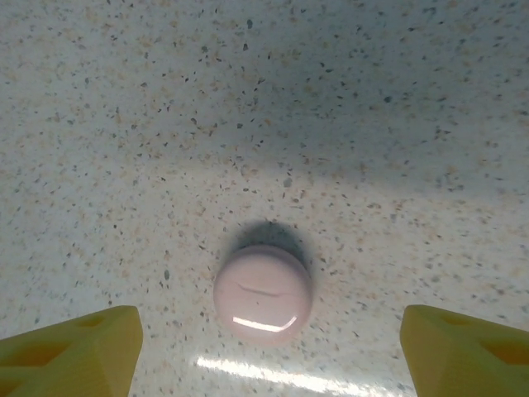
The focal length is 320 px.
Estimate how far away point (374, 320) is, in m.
0.16
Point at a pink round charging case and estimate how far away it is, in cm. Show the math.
Location: (261, 291)
Edges: (213, 294), (311, 294)
Span in the image = 311 - 213 = 98 px
True span ≈ 4.8 cm
Distance from the camera = focal length · true span / span in the image = 320 · 4.8 / 98 = 15.7 cm
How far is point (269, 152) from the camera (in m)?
0.17
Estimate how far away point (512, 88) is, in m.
0.14
